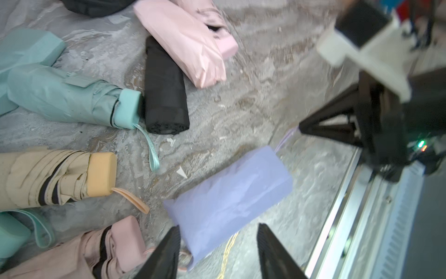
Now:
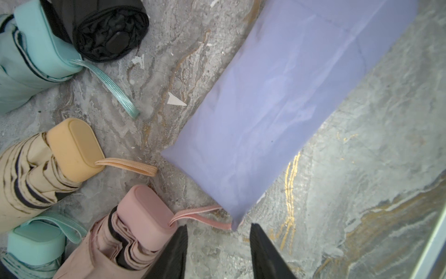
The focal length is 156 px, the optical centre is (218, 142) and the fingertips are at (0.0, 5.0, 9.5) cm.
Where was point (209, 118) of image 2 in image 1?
[201, 195]
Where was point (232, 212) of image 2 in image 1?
[195, 255]
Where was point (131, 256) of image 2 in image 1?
[107, 269]
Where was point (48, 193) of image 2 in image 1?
[65, 196]
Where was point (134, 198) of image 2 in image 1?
[130, 225]
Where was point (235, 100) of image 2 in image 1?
[217, 192]
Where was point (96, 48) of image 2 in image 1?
[155, 129]
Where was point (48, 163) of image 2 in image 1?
[82, 176]
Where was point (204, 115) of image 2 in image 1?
[199, 192]
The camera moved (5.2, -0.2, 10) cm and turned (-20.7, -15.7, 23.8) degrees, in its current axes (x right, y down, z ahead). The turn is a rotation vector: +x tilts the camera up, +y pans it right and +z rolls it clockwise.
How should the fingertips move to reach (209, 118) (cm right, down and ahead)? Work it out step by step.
Match in image 1: (201, 195)
Lens distortion: small
With the camera's turn undone = (201, 195) rotated by (20.7, 15.7, -23.8) degrees = (254, 132)
Disparity in x = 254 − 209 = 45 px
Pixels from centre = 254 − 218 = 36 px
Depth = (focal length × move right − pixels from centre × move ahead) / disparity = (156 × 5.2 − 36 × 10) / 45 = (811.2 − 360) / 45 = 451.2 / 45 = 10.0 cm
Right of the camera = (x − centre x) × depth / focal length = (209 − 218) × 10.0 / 156 = -0.6 cm
Down from the camera = (y − centre y) × depth / focal length = (118 − 142) × 10.0 / 156 = -1.5 cm
From the fingertips = (right, down, depth) − fingertips = (-0.6, -1.5, 10.0) − (0.0, 5.0, 9.5) = (-0.6, -6.5, 0.5) cm
Between the fingers? no
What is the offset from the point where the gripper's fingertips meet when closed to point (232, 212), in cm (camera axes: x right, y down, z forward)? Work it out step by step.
Match in image 1: (195, 255)
Lens distortion: small, but non-square pixels can throw off triangulation
Depth ≈ 10.9 cm
Right of the camera ≈ 0.9 cm
Down from the camera ≈ 4.5 cm
From the fingertips = (right, down, depth) − fingertips = (0.9, 4.5, 10.9) − (0.0, 5.0, 9.5) = (0.9, -0.5, 1.4) cm
Between the fingers? maybe
